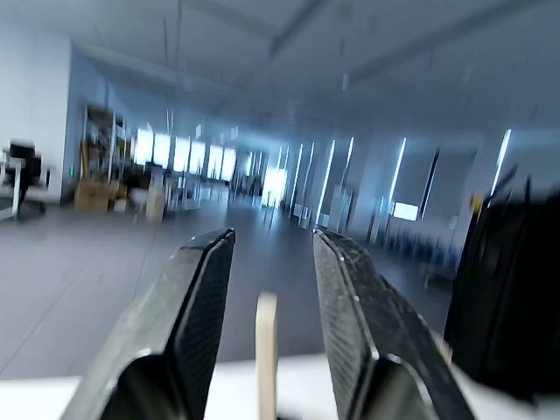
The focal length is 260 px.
- What's the difference between how far the point at (5, 396) is and how far the point at (213, 348) is from the camera?
- Depth-wise, the point at (5, 396) exceeds the point at (213, 348) by 28.4 cm.
- How far would I have to move to get from the point at (362, 321) to the point at (339, 297) in a straight line?
- A straight line from the point at (362, 321) to the point at (339, 297) would be 1.0 cm long.
- Give the 3D distance separating the point at (336, 335) and the point at (204, 398).
- The point at (336, 335) and the point at (204, 398) sit about 3.5 cm from each other.
- Guess how far the point at (336, 335) is from the lens.
- In camera coordinates, the point at (336, 335) has a depth of 6.5 cm.
- Work out how far the point at (362, 321) is from the camera's viewpoint.
- Along the camera's viewing axis, the point at (362, 321) is 5.5 cm out.
